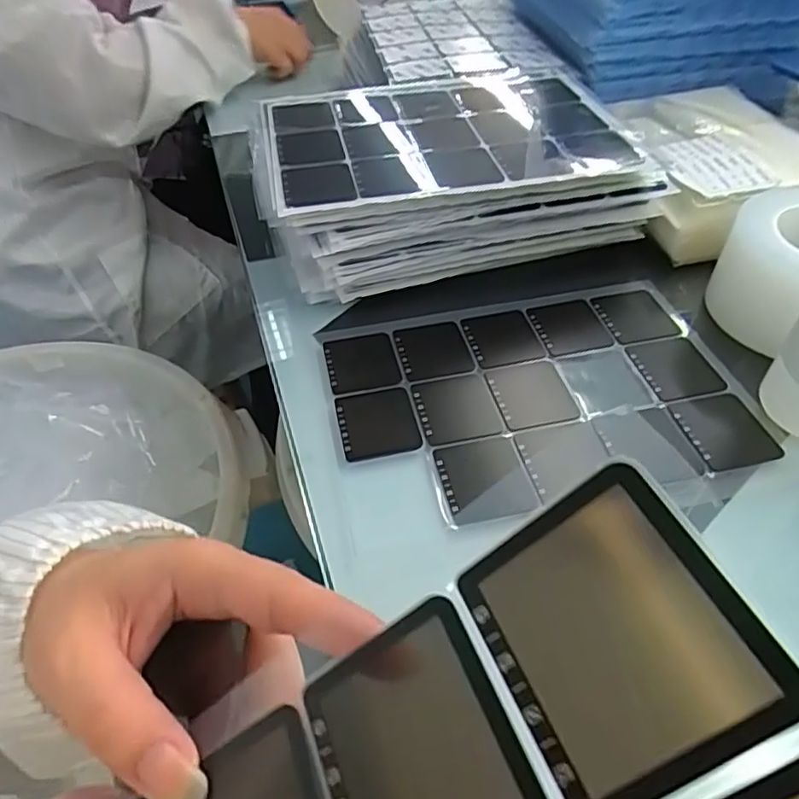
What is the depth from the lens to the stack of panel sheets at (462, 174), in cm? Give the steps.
Opposite edges: (259, 213), (651, 159)
Physical size across the line of sight ≈ 34.2 cm
Size in pixels = √((651 − 259)² + (213 − 159)²) = 396 px
Focal length ≈ 600 px
Distance from the camera = focal length × physical size ÷ size in pixels = 600 × 34.2 ÷ 396 = 51.8 cm
